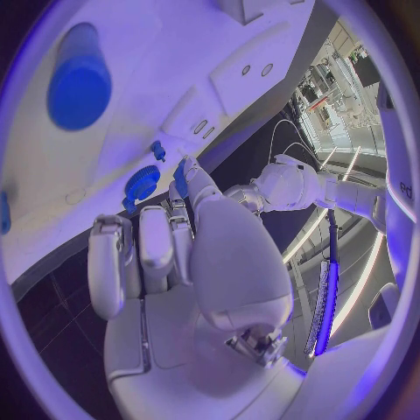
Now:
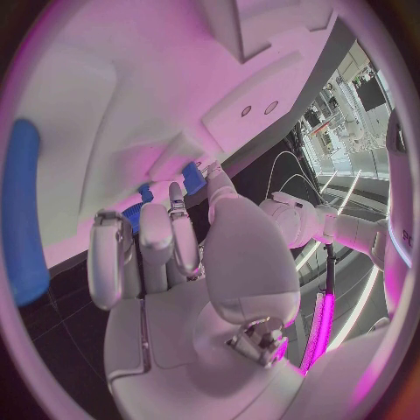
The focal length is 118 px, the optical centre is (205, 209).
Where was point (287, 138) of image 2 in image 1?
[284, 110]
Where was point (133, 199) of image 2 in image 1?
[145, 158]
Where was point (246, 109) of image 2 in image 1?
[246, 68]
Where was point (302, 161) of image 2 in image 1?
[301, 132]
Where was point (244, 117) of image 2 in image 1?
[244, 76]
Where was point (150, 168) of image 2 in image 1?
[163, 123]
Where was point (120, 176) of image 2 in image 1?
[136, 127]
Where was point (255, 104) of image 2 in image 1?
[253, 64]
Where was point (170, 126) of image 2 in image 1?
[184, 79]
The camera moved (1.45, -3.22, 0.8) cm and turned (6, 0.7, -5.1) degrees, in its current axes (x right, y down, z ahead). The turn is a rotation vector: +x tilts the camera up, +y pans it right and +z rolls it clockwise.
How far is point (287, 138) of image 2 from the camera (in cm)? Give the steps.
Same point in image 1: (284, 110)
Lens distortion: too large to triangulate
Estimated depth ≈ 52.6 cm
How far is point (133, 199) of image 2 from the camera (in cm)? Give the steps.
Same point in image 1: (145, 158)
Lens distortion: too large to triangulate
Estimated depth ≈ 13.4 cm
